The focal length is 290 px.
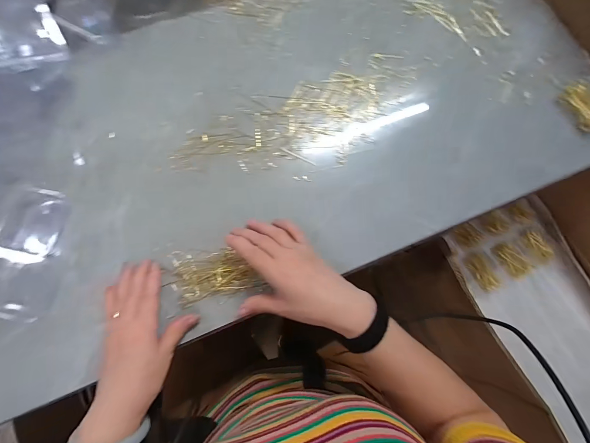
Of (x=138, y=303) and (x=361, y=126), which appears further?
(x=361, y=126)

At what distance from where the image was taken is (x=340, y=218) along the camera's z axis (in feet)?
1.293

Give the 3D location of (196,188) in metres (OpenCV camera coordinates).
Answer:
(-0.132, -0.044, 0.391)

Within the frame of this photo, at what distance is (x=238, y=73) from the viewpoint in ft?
1.440

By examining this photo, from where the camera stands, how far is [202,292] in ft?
1.161

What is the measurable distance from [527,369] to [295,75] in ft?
2.100

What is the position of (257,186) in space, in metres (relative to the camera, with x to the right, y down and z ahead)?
(-0.051, -0.047, 0.397)

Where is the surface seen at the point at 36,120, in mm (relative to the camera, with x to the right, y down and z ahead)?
(-358, -139, 401)

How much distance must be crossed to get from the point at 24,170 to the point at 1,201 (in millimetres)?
46

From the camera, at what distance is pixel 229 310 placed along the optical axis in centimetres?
35.2

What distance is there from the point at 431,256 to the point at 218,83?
1.490 ft

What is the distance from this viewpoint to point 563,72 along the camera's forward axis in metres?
0.468

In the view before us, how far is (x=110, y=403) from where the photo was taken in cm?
28.5

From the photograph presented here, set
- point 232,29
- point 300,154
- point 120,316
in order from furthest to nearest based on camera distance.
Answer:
point 232,29 → point 300,154 → point 120,316

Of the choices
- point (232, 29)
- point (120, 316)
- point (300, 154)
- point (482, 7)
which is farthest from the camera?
point (482, 7)

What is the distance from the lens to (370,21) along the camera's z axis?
1.609ft

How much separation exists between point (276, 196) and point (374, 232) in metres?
0.140

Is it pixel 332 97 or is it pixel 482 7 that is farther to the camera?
pixel 482 7

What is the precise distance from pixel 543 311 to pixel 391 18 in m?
0.617

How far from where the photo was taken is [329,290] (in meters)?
0.313

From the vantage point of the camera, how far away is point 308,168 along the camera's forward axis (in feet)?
1.337

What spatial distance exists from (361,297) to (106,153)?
1.266 feet
